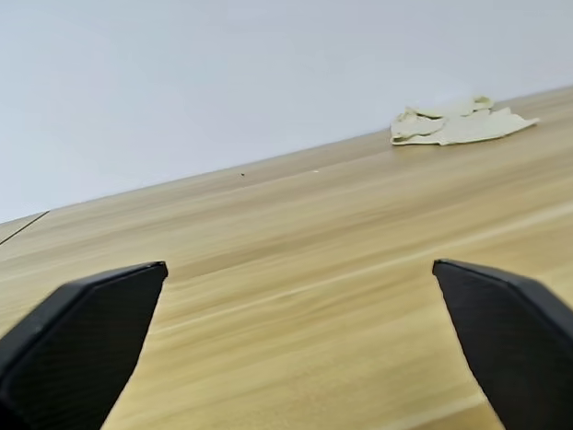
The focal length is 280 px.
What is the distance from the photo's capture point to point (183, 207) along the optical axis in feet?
1.51

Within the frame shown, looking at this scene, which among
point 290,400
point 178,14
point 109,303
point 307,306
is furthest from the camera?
point 178,14

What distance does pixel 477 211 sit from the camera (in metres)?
0.28

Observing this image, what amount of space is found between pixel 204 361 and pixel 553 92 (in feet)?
2.95

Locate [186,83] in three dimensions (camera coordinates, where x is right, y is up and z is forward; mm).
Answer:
(-184, 242, 540)

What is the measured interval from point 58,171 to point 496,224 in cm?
71.3

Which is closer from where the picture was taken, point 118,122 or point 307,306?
point 307,306

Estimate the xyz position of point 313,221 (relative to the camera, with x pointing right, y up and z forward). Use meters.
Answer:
(0.032, -0.008, 0.327)

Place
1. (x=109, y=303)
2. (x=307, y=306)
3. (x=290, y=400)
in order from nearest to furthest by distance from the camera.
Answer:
1. (x=109, y=303)
2. (x=290, y=400)
3. (x=307, y=306)

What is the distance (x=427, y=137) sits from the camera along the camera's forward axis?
0.53m

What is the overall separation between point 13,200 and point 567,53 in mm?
1234

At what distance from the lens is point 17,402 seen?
42 millimetres

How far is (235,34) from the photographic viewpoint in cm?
52.6

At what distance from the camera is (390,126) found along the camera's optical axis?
632 mm

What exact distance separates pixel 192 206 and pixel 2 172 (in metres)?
0.41

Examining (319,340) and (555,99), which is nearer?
(319,340)

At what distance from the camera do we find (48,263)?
1.224 ft

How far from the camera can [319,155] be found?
22.41 inches

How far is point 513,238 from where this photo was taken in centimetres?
23.1

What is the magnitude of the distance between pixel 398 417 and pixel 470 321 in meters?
0.08

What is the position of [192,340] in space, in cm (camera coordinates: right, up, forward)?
(-6.8, -9.0, 19.6)

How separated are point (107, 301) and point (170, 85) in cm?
56.2
